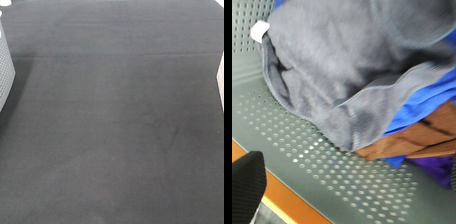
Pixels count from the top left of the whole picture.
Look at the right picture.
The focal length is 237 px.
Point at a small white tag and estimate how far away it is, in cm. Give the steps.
Position in the image: (260, 31)
Edge pixels: (254, 39), (263, 20)
Size in the image = sqrt((263 - 254)^2 + (39 - 20)^2) = 21 px
True size: about 2.8 cm
Depth = focal length * true size / size in the image = 237 * 2.8 / 21 = 31.6 cm
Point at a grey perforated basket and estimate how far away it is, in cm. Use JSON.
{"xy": [302, 159], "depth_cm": 27.6}
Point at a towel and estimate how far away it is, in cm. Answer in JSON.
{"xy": [350, 63], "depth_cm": 26.3}
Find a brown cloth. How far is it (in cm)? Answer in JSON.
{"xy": [455, 125], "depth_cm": 24.8}
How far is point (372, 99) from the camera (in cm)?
26.4
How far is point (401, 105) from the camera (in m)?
0.279
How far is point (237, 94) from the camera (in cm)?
31.6
